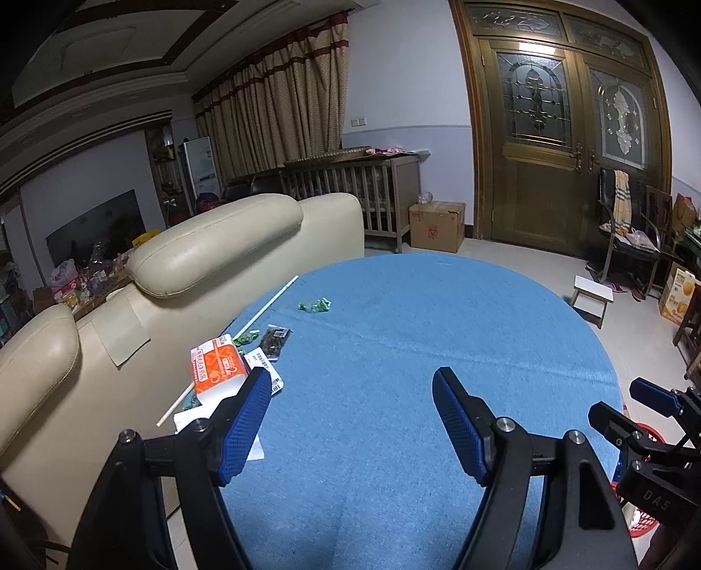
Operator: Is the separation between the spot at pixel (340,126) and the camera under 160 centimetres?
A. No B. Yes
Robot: A
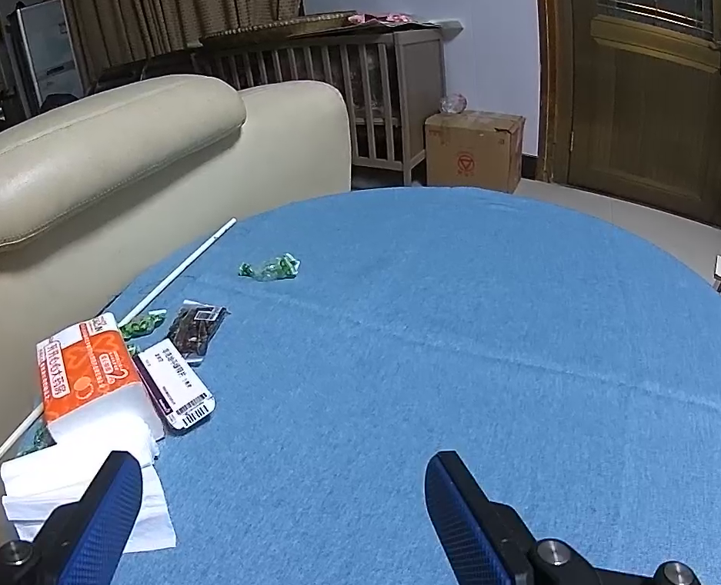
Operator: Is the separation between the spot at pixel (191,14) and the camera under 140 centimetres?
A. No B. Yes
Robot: A
